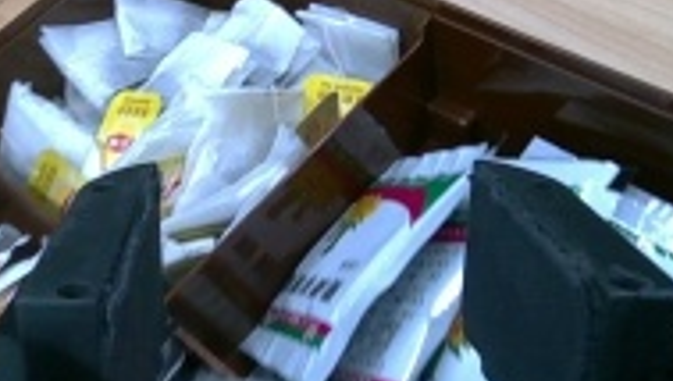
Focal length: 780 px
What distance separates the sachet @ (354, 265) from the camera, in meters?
Approx. 0.222 m

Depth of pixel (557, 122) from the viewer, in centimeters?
Approx. 24.2 cm

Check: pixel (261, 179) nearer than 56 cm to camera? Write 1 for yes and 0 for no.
1

